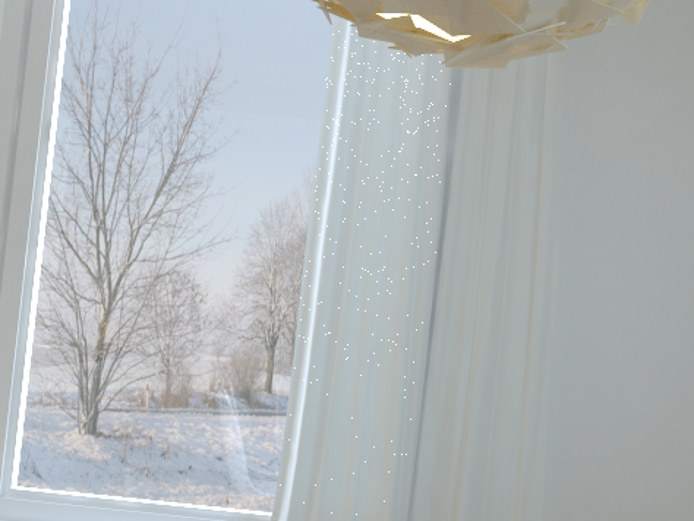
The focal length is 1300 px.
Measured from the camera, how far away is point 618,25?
12.6 ft

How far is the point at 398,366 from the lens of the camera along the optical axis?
372 cm

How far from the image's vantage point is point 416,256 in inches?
148

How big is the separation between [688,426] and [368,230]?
111cm

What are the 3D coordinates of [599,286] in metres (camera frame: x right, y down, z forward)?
(0.75, 0.08, 3.82)

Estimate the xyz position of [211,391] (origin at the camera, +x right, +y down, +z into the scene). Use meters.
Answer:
(-0.41, 0.40, 3.98)

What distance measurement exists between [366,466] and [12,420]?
112 cm

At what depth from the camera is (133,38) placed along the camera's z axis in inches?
159

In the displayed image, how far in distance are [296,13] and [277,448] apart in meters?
1.34

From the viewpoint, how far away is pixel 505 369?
12.3 ft

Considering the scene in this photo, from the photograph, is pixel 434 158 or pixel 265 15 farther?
pixel 265 15

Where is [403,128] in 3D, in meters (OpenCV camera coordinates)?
(0.17, -0.39, 3.80)

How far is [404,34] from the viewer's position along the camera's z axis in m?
1.50

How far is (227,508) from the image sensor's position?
3.96m

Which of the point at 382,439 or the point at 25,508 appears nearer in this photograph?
the point at 382,439

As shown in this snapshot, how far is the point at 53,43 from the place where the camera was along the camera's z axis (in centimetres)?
405

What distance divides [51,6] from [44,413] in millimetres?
1253

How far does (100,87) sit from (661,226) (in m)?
1.76

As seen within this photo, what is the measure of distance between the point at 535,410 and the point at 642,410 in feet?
1.08

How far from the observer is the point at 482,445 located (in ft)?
12.2

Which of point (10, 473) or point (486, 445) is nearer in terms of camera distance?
point (486, 445)
